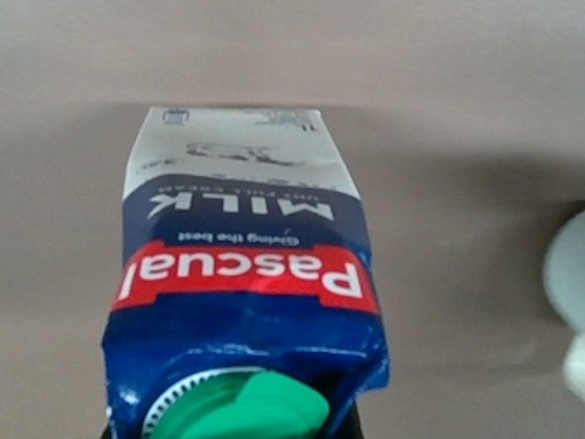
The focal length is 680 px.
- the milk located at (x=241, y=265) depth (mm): 135
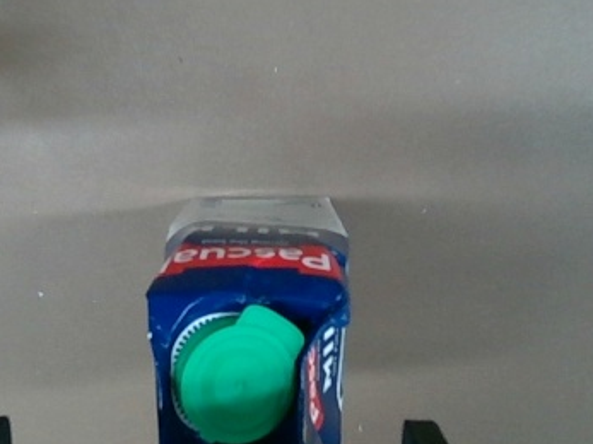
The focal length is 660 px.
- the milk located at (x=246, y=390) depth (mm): 166
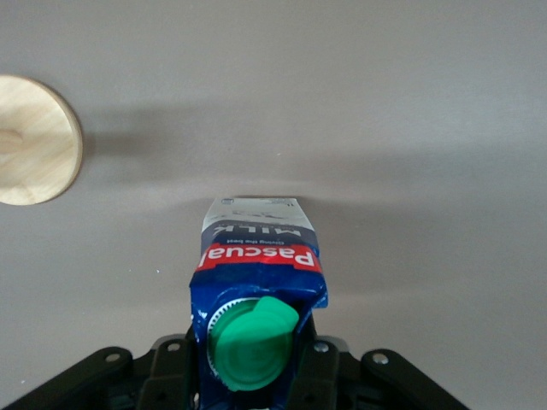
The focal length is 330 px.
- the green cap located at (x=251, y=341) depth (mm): 118
